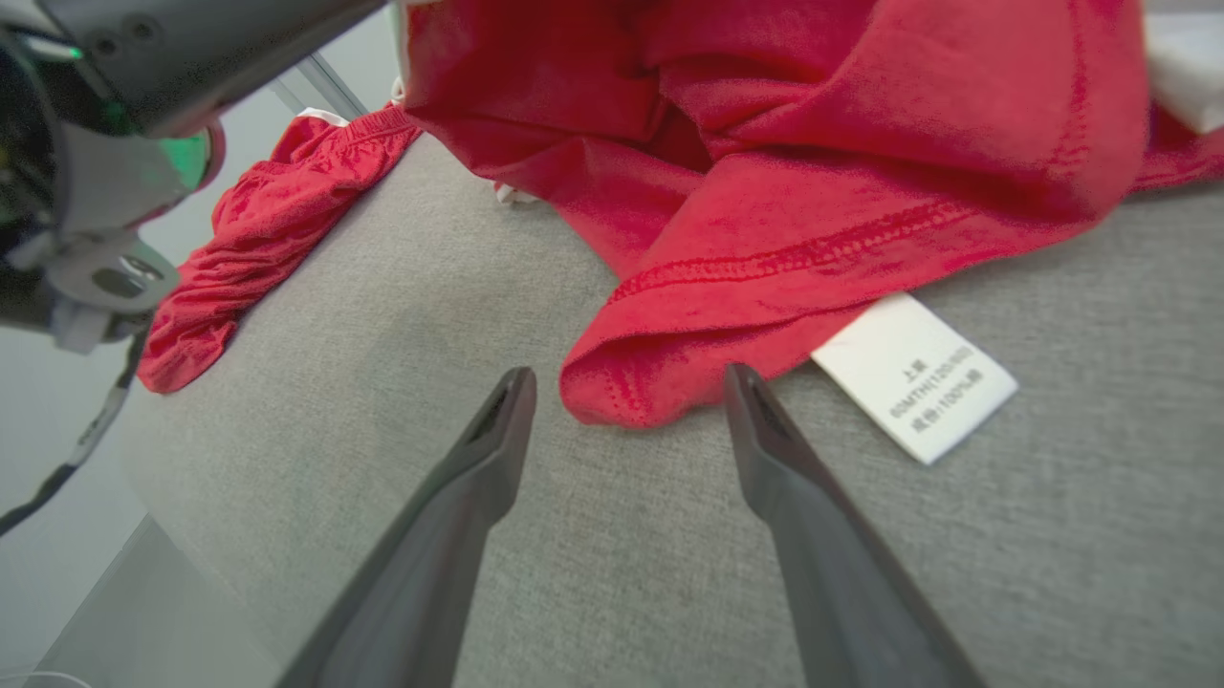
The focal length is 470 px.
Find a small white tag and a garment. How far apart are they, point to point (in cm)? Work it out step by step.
Small white tag: pixel (928, 385), depth ≈ 10.2 cm
Garment: pixel (792, 154), depth ≈ 12.1 cm
Difference across the image ≈ 6.2 cm
Depth difference = 12.1 − 10.2 = 1.9 cm
Total distance = √(difference across the image² + depth difference²) = √(6.2² + 1.9²) = 6.5 cm
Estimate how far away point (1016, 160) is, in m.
0.09
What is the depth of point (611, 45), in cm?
13.5
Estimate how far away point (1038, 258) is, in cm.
10.8
